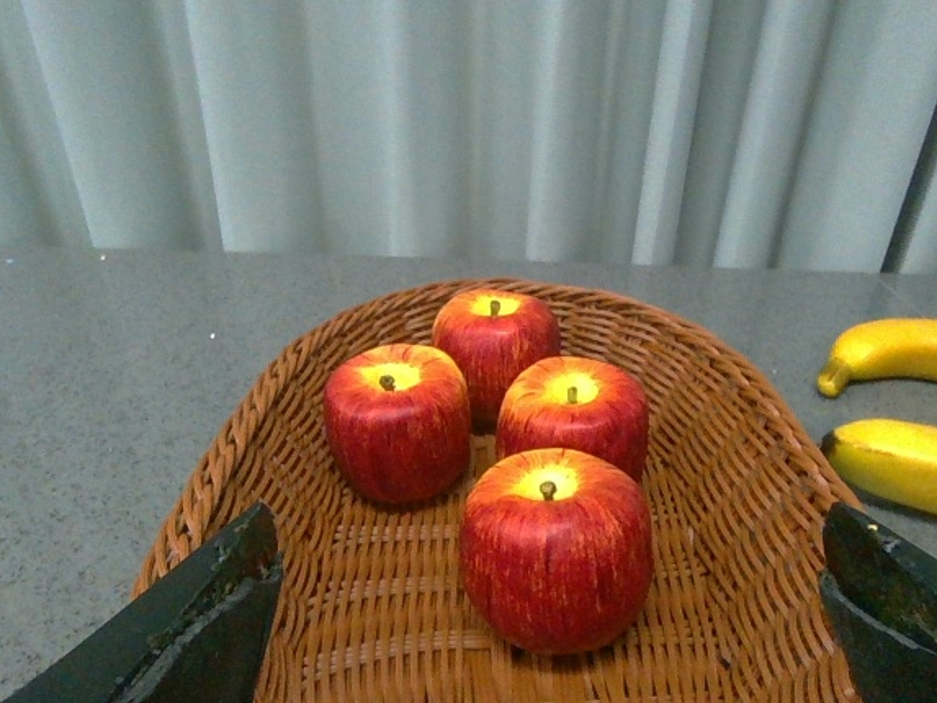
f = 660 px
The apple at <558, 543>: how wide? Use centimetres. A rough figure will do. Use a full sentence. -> A grasp on the apple at <558, 543> requires a jaw opening of about 7 cm.
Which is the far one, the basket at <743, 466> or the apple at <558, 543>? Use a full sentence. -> Checking the basket at <743, 466> against the apple at <558, 543>, the farther from the camera turns out to be the basket.
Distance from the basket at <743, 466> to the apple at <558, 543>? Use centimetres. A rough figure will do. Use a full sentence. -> Measured in 3D, the distance from the apple at <558, 543> to the basket at <743, 466> is 12 cm.
